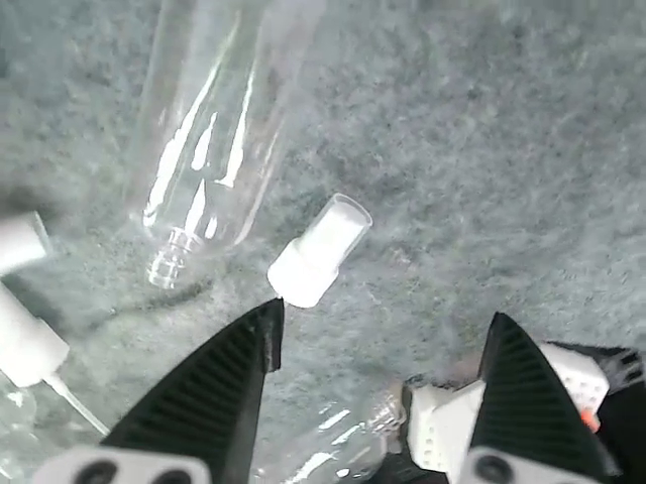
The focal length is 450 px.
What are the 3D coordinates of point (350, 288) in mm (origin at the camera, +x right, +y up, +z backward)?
(8, -20, -200)

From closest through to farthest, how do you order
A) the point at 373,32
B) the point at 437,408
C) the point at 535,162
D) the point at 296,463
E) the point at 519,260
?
1. the point at 373,32
2. the point at 535,162
3. the point at 519,260
4. the point at 437,408
5. the point at 296,463

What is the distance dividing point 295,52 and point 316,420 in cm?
18.4

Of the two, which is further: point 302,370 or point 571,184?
point 302,370

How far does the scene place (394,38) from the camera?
0.490 ft

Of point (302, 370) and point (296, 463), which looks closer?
point (302, 370)

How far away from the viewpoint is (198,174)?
0.166 m

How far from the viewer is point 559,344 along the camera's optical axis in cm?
23.1

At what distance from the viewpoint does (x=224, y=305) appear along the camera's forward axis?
0.198 m

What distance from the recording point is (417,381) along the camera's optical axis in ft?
0.773

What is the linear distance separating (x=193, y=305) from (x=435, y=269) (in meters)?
0.106

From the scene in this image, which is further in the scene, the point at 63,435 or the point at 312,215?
the point at 63,435

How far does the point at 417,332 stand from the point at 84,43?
175mm

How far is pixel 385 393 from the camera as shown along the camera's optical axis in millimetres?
238

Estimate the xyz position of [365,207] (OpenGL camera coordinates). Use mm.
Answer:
(13, 14, -180)

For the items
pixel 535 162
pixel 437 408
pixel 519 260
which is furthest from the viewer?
pixel 437 408

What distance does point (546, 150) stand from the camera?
175 mm

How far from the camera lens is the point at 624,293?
0.217 metres

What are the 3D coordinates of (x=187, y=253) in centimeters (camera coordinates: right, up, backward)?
(-5.8, -0.4, -18.3)

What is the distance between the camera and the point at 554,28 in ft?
0.502

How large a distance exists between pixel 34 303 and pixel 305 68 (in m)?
0.145

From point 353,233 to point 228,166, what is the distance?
0.054 meters
